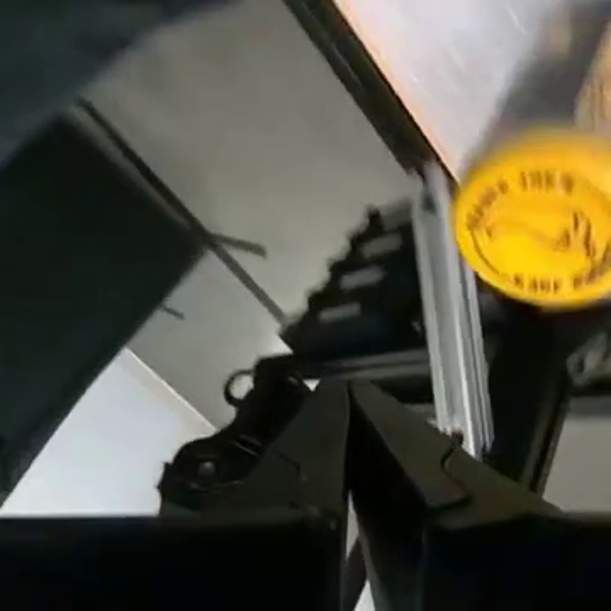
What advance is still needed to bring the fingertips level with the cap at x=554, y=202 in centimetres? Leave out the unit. 4.1
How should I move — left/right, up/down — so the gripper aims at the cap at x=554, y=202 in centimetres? 5.2 right, 3.2 up
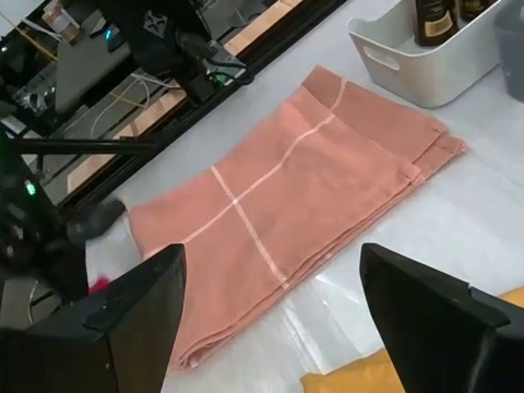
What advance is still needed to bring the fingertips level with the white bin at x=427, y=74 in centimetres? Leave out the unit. 27.8
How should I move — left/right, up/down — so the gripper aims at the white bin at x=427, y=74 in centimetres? 17.2 right, 4.7 up
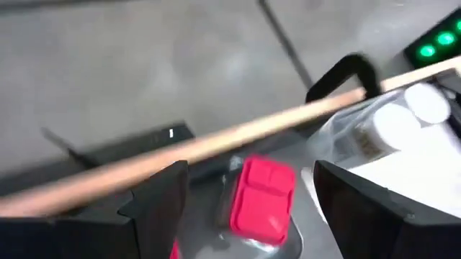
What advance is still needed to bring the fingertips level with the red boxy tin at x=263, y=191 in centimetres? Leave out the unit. 6.2
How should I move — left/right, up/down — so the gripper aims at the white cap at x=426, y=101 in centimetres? 16.6 right, 1.0 up
